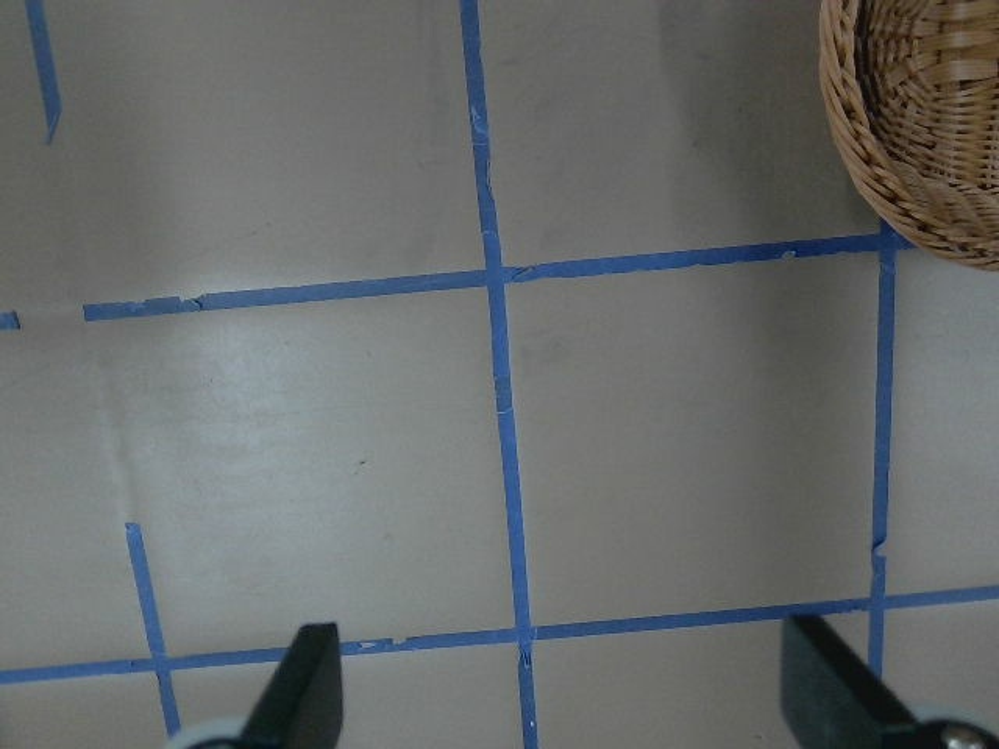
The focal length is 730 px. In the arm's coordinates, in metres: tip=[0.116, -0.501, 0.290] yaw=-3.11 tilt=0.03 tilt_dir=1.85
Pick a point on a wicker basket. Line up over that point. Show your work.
Wicker basket: at (907, 69)
Spot straight below the gripper: (519, 400)
Gap right in the picture: about 0.219 m
Gap up in the picture: about 0.185 m
Picture right, in the arm's axes = (cos(yaw), sin(yaw)) = (cos(-3.11), sin(-3.11)) = (-1.000, -0.032)
Picture up, in the arm's axes = (-sin(yaw), cos(yaw)) = (0.032, -1.000)
Move = gap right * picture right + gap up * picture up = 0.219 * (-1.000, -0.032) + 0.185 * (0.032, -1.000) = (-0.213, -0.192) m
New position = tip + move = (0.116, -0.501) + (-0.213, -0.192) = (-0.097, -0.693) m
Length of the move = sqrt((-0.213)^2 + (-0.192)^2) = 0.287 m
Lined up to begin with (within 0.02 m)? 0.287 >= 0.02, so no
